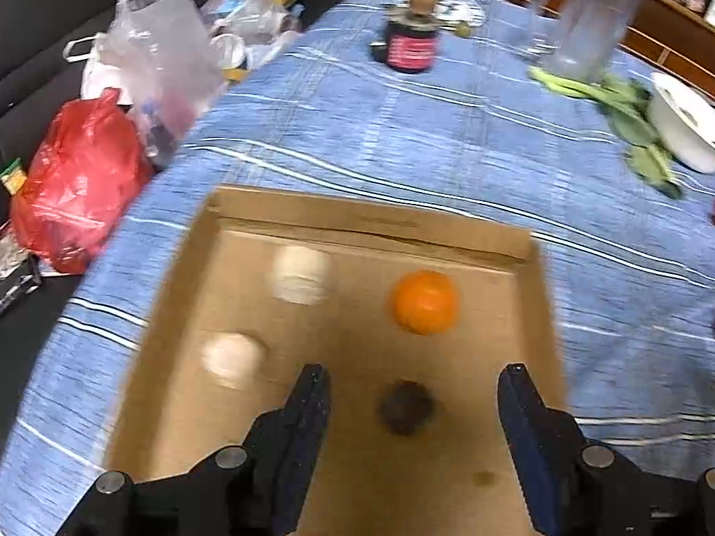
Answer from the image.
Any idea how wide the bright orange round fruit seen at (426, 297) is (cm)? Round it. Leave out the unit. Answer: 4
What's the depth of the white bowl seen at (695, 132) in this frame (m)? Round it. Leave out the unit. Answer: 0.36
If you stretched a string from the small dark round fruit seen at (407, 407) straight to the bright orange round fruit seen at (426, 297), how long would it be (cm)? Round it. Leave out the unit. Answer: 6
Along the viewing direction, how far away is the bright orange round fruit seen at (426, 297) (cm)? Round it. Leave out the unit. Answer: 23
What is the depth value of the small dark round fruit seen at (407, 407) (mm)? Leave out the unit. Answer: 197
